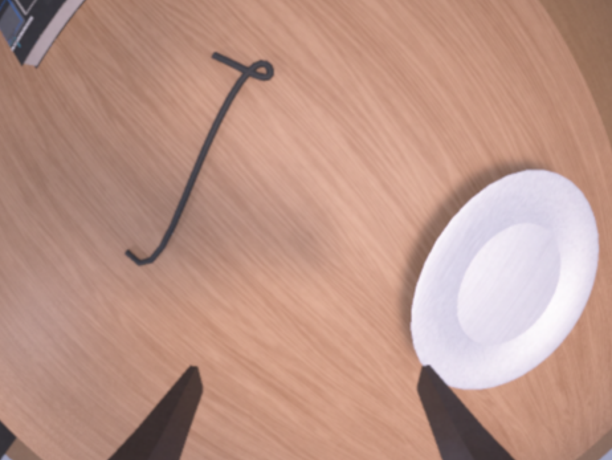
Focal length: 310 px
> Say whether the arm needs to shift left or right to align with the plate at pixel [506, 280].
right
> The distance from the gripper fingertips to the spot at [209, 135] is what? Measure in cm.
14.6 cm
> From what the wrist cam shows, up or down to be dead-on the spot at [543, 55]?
up
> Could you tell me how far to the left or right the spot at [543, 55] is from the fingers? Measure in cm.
right: 17.7 cm
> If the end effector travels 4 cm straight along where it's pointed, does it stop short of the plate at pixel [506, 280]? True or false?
true
